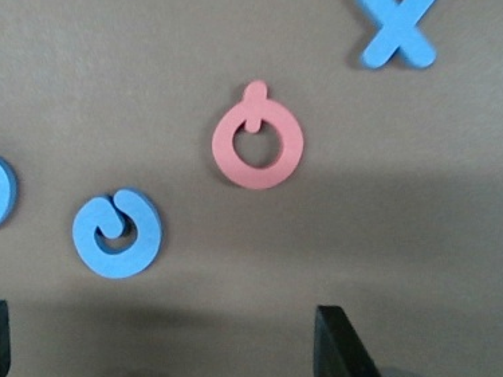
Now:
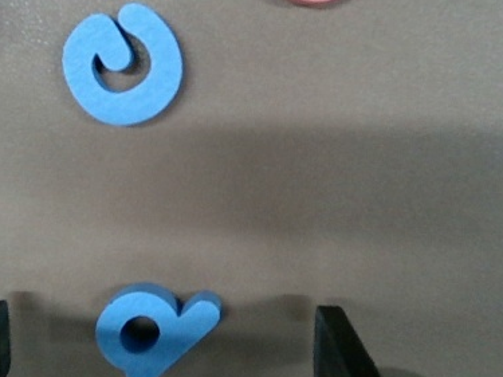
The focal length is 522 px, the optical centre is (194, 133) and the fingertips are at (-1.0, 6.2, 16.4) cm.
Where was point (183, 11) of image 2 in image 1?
[162, 192]
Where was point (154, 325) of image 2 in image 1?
out of view
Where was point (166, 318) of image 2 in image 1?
out of view
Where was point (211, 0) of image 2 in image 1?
[182, 184]
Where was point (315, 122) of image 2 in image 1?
[261, 270]
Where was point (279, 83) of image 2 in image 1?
[233, 242]
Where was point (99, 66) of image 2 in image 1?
[100, 235]
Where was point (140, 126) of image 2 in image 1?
[129, 278]
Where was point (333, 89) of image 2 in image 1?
[273, 246]
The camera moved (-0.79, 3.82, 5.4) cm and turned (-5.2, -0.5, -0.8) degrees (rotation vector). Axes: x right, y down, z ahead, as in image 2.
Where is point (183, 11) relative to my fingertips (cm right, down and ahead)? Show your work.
In image 1: (162, 192)
Lens distortion: small
With the camera's turn undone = (162, 192) rotated by (5.2, 0.5, 0.8) degrees = (166, 144)
Shift in y = 144 - 11 = 133 px
Pixels from centre = 144 - 133 = 11 px
Depth = (focal length * move down - pixels from centre * move ahead) / shift = (522 * 3.82 - 11 * 5.4) / 133 = (1994.04 - 59.4) / 133 = 1934.64 / 133 = 14.5 cm
Right of the camera = (x - centre x) * depth / focal length = (183 - 194) * 14.5 / 522 = -0.3 cm
Down from the camera = (y - centre y) * depth / focal length = (11 - 133) * 14.5 / 522 = -3.4 cm
From the fingertips = (right, down, depth) - fingertips = (-0.3, -3.4, 14.5) - (-1.0, 6.2, 16.4) = (0.7, -9.6, -1.9) cm
Would closing now pinch that exact spot? no
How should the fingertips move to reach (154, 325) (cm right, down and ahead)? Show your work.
In image 1: out of view, so can't triangulate
Estimated depth ~ 15.5 cm
Right of the camera = (x - centre x) * depth / focal length = (154 - 194) * 15.5 / 522 = -1.2 cm
Down from the camera = (y - centre y) * depth / focal length = (325 - 133) * 15.5 / 522 = 5.7 cm
From the fingertips = (right, down, depth) - fingertips = (-1.2, 5.7, 15.5) - (-1.0, 6.2, 16.4) = (-0.2, -0.5, -0.9) cm
Would closing now pinch that exact spot? yes
